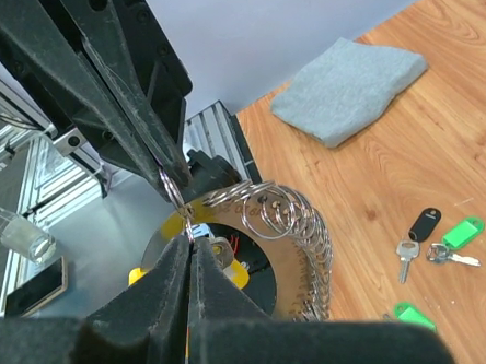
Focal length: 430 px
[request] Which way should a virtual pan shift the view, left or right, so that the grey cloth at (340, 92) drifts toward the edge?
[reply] left
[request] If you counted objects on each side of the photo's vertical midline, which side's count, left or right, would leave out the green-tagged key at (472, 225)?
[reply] left
